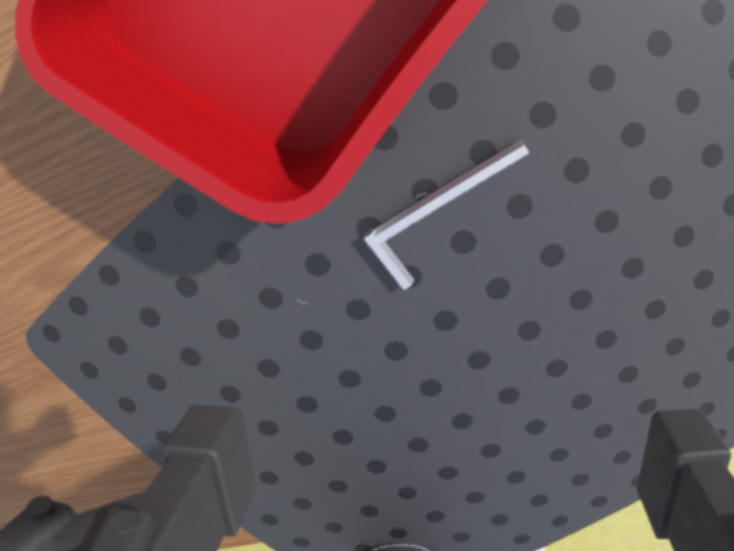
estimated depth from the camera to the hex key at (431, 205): 9.0 in
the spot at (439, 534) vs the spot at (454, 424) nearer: The spot at (454, 424)
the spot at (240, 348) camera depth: 10.7 in
